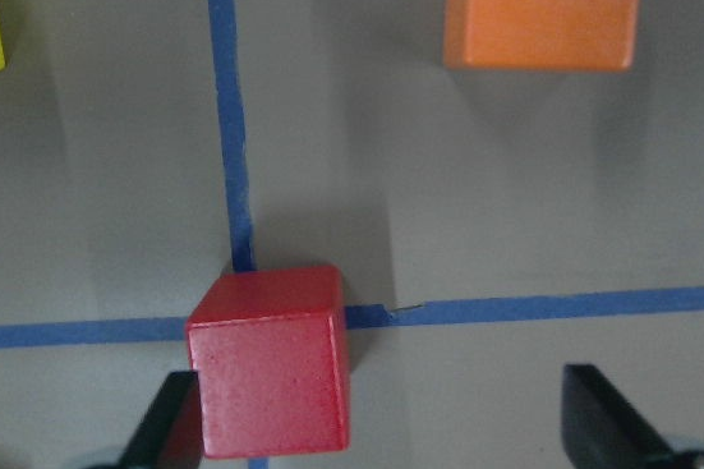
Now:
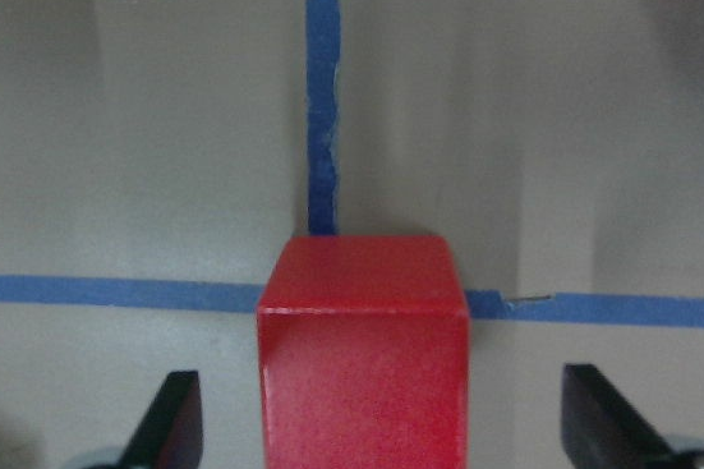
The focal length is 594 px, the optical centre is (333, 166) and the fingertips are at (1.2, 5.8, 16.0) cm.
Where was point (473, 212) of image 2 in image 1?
[356, 245]
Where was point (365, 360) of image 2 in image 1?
[268, 356]
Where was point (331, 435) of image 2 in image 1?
[249, 416]
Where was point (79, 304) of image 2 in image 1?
[57, 345]
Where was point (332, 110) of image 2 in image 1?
[243, 176]
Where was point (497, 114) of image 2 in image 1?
[365, 171]
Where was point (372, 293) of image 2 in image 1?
[270, 306]
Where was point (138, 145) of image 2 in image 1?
[97, 214]
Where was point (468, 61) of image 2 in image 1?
[339, 135]
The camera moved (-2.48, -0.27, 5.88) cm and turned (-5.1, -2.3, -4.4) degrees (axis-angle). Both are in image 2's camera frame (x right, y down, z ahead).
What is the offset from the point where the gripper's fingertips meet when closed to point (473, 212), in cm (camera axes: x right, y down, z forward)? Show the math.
In image 1: (356, 245)
Lens distortion: small
Corrected for the turn = (356, 245) rotated by (5.1, 2.3, 4.4) degrees = (376, 194)
Shift in x = 376 − 473 = -97 px
Pixels from centre = 376 − 333 = 43 px
Depth = (focal length × move right − pixels from centre × move ahead) ÷ shift = (594 × (-2.48) − 43 × 5.88) ÷ (-97) = (-1473.12 − 252.84) ÷ (-97) = -1725.96 ÷ (-97) = 17.8 cm
Right of the camera = (x − centre x) × depth ÷ focal length = (473 − 333) × 17.8 ÷ 594 = 4.2 cm
Down from the camera = (y − centre y) × depth ÷ focal length = (212 − 166) × 17.8 ÷ 594 = 1.4 cm
From the fingertips = (right, down, depth) − fingertips = (4.2, 1.4, 17.8) − (1.2, 5.8, 16.0) = (3.0, -4.4, 1.8) cm
Is that point where the fingertips would close? no
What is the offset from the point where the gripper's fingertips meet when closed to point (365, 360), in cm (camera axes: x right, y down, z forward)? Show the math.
In image 1: (268, 356)
Lens distortion: small
Corrected for the turn = (268, 356) rotated by (5.1, 2.3, 4.4) degrees = (281, 294)
Shift in x = 281 − 365 = -84 px
Pixels from centre = 281 − 333 = -52 px
Depth = (focal length × move right − pixels from centre × move ahead) ÷ shift = (594 × (-2.48) − (-52) × 5.88) ÷ (-84) = (-1473.12 − (-305.76)) ÷ (-84) = -1167.36 ÷ (-84) = 13.9 cm
Right of the camera = (x − centre x) × depth ÷ focal length = (365 − 333) × 13.9 ÷ 594 = 0.7 cm
Down from the camera = (y − centre y) × depth ÷ focal length = (360 − 166) × 13.9 ÷ 594 = 4.5 cm
From the fingertips = (right, down, depth) − fingertips = (0.7, 4.5, 13.9) − (1.2, 5.8, 16.0) = (-0.5, -1.3, -2.1) cm
Is that point where the fingertips would close? maybe
